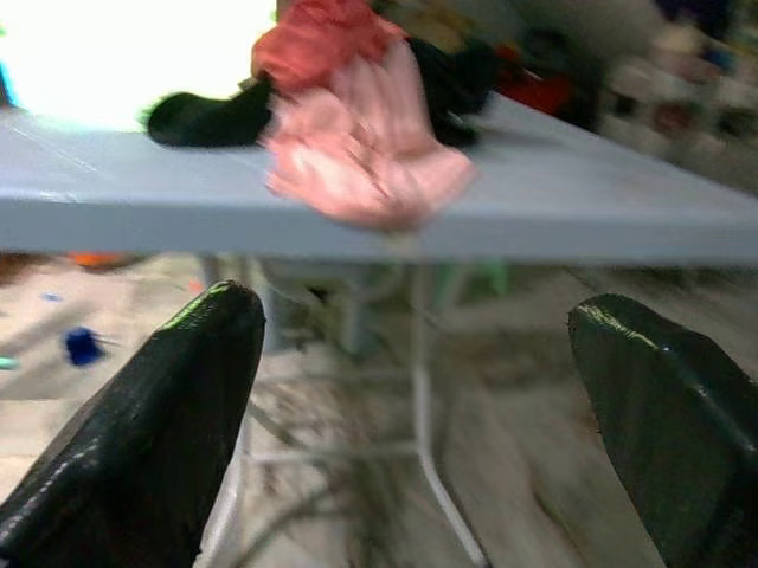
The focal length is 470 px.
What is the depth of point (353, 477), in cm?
95.3
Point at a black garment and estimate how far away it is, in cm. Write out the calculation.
Location: (185, 118)
Edge pixels: (148, 132), (268, 109)
Size in the image = √((268 − 148)² + (132 − 109)²) = 122 px
True size ≈ 10.6 cm
Distance = focal length × true size / size in the image = 470 × 10.6 / 122 = 40.8 cm
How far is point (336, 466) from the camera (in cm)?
97.3
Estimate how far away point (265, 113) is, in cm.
41.8
